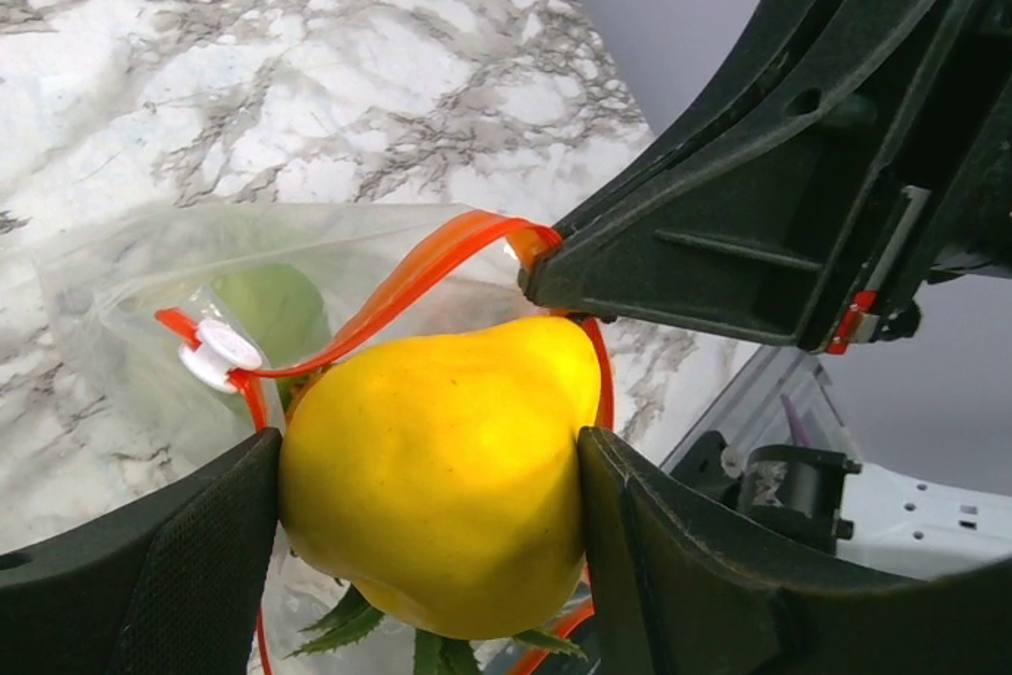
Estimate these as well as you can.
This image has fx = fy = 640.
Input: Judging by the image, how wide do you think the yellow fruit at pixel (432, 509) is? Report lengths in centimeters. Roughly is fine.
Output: My estimate is 6 centimetres.
